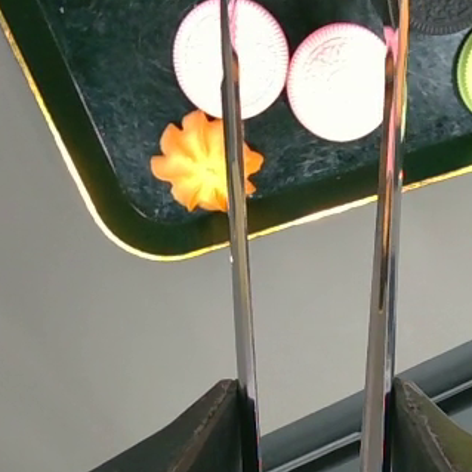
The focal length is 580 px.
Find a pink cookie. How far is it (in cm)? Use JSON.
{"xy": [336, 82], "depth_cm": 23.2}
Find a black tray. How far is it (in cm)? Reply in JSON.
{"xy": [126, 218], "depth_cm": 25.0}
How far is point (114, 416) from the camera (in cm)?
31.0
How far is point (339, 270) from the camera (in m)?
0.28
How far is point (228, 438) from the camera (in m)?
0.12
